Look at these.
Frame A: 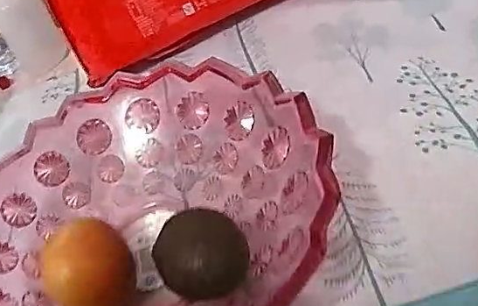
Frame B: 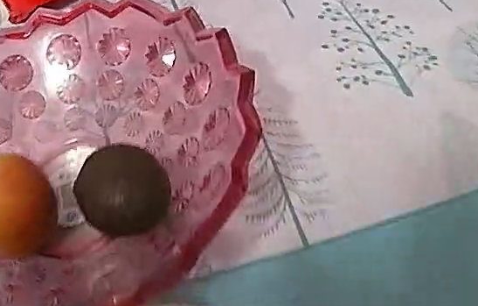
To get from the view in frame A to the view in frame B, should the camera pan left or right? right
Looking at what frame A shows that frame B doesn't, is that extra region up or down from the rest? up
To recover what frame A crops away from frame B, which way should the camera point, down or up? down
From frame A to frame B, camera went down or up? down
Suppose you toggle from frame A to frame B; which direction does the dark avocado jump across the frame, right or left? left
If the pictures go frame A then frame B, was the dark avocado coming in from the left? no
